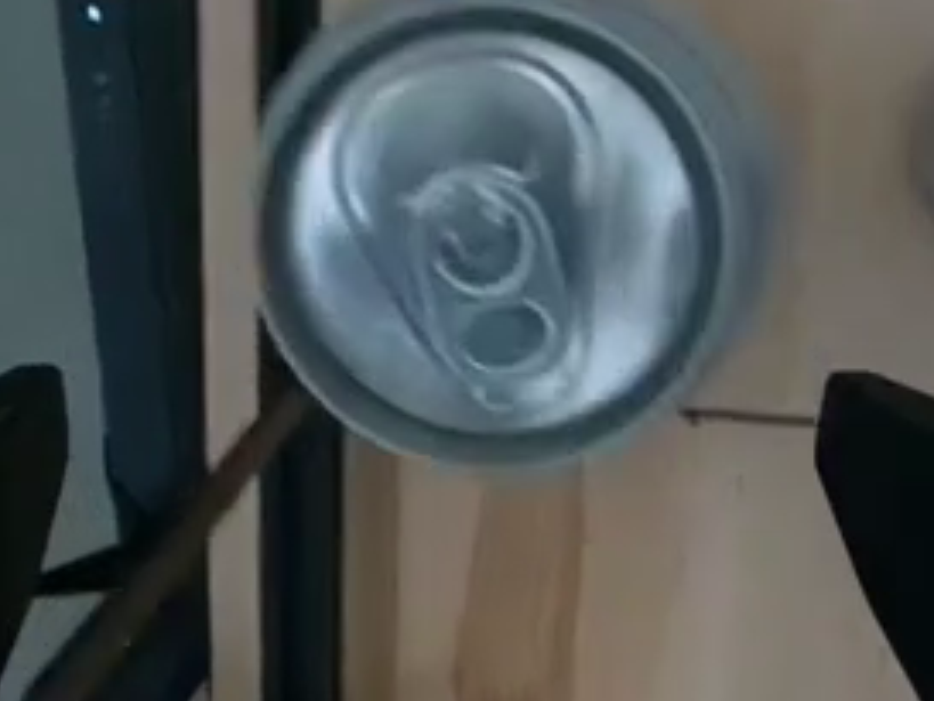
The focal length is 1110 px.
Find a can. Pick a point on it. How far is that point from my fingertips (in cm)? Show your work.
Where the fingertips would meet: pixel (459, 426), depth ~ 11.0 cm
Can: pixel (494, 213), depth ~ 12.4 cm
Forward = object depth - fingertip depth = 12.4 - 11.0 = 1.4 cm
Right of the fingertips ~ 0.5 cm
Down from the fingertips ~ -2.1 cm
Distance = sqrt(forward**2 + right**2 + down**2) = sqrt(1.4**2 + 0.5**2 + (-2.1)**2) = 2.6 cm
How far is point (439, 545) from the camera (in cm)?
31.2
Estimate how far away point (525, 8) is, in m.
0.121
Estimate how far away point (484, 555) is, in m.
0.309
